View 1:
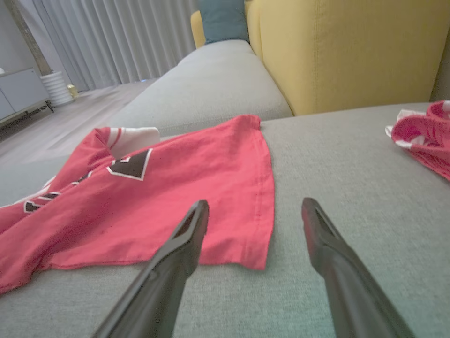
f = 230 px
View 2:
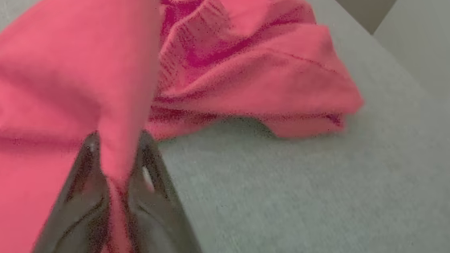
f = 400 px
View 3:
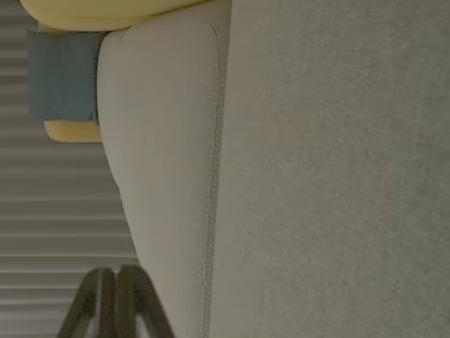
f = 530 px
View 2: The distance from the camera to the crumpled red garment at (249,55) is 0.2 m.
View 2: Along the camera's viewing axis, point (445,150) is 0.3 m out.
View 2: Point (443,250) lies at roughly 0.2 m from the camera.
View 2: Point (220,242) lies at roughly 0.2 m from the camera.
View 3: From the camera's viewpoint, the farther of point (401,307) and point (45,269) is point (45,269).
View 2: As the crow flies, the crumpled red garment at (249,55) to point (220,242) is 0.1 m.
